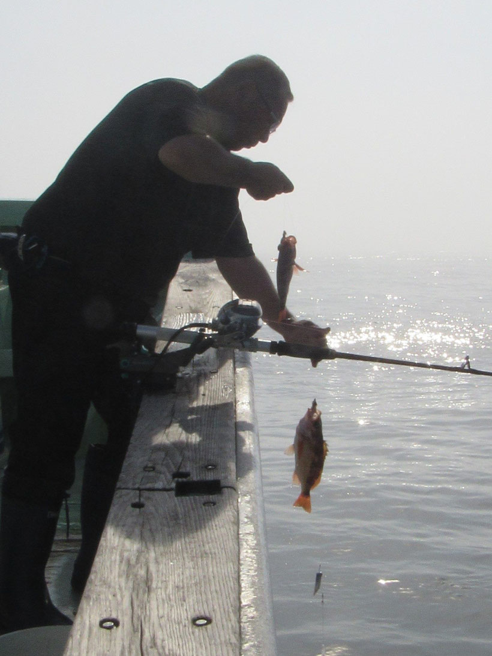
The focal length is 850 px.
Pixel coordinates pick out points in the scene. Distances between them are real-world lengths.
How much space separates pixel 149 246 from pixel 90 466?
0.84 m

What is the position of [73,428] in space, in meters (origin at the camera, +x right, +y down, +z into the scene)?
(-0.56, 0.33, 2.78)

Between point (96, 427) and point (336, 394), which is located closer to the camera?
point (96, 427)

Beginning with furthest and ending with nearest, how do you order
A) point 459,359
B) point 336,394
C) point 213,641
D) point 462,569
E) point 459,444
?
point 459,359
point 336,394
point 459,444
point 462,569
point 213,641

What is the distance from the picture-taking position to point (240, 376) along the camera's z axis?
321cm

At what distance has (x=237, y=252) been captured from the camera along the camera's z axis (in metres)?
3.72

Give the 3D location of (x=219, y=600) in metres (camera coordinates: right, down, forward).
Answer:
(-0.05, 0.49, 1.54)

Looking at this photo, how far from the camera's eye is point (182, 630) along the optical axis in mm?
1446

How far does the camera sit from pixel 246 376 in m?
3.21

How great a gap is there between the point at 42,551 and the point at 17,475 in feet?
0.82

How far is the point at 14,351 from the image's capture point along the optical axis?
2861mm

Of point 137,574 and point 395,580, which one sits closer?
point 137,574

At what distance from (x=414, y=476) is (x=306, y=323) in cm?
502

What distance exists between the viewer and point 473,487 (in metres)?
7.70

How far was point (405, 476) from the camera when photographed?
26.7ft

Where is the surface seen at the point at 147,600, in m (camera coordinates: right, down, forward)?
(-0.18, 0.50, 1.55)

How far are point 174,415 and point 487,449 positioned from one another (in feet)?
23.4

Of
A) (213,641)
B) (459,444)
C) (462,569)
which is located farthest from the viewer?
(459,444)

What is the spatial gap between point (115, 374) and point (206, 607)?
5.21 feet

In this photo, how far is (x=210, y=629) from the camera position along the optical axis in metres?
1.44

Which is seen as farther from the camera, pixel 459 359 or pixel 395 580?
pixel 459 359

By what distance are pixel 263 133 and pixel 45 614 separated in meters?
1.84

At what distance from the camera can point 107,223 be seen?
287 cm
